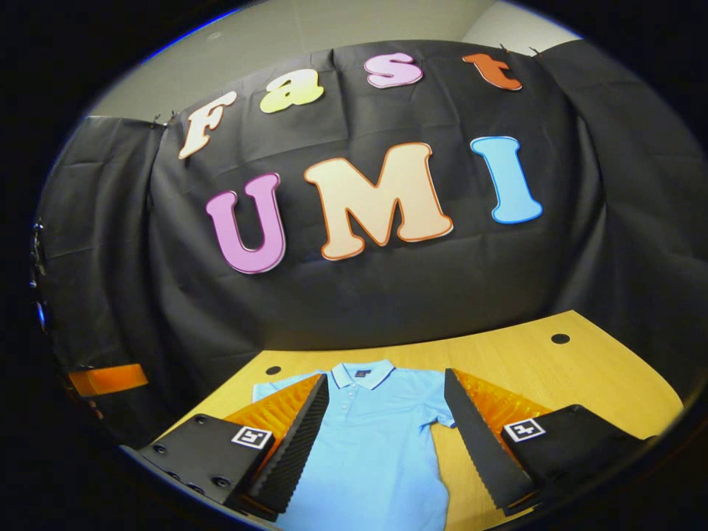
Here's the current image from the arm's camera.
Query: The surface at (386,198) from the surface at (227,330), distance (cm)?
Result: 72.7cm
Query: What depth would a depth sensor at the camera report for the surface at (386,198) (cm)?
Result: 61.1cm
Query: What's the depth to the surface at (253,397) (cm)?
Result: 50.2cm
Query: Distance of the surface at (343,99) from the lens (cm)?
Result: 58.8cm
